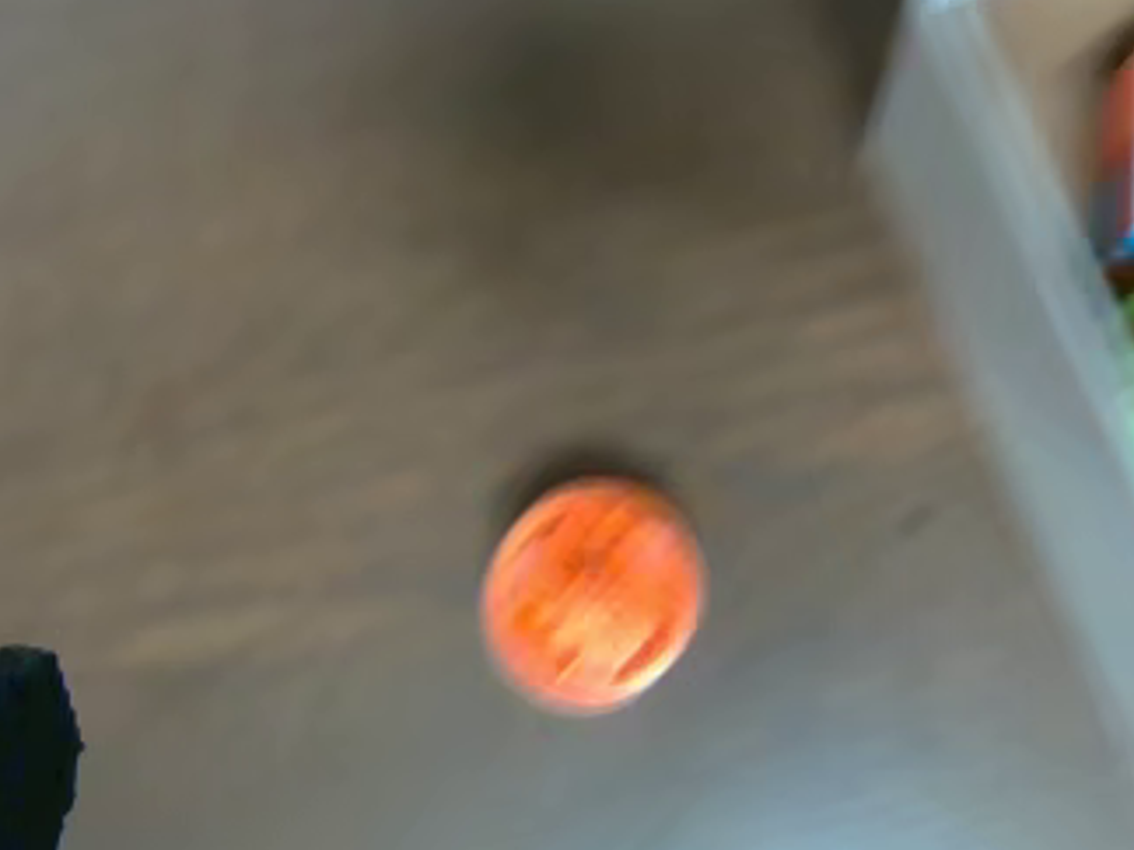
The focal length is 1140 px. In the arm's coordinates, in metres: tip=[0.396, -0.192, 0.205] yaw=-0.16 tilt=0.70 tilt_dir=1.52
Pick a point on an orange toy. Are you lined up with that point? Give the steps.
Orange toy: at (596, 585)
Where the gripper would land if lowered straight down: (659, 631)
Error right in the image ~ -0.015 m
Error up in the image ~ 0.011 m
Image right, in the arm's axes = (cos(yaw), sin(yaw)) = (cos(-0.16), sin(-0.16)) = (0.987, -0.159)
Image up, in the arm's axes = (-sin(yaw), cos(yaw)) = (0.159, 0.987)
Move = error right * image right + error up * image up = -0.015 * (0.987, -0.159) + 0.011 * (0.159, 0.987) = (-0.013, 0.013) m
New position = tip + move = (0.396, -0.192) + (-0.013, 0.013) = (0.383, -0.179) m
Distance to move = sqrt((-0.013)**2 + 0.013**2) = 0.018 m
Lined up (within 0.02 m)? 0.018 < 0.02, so yes
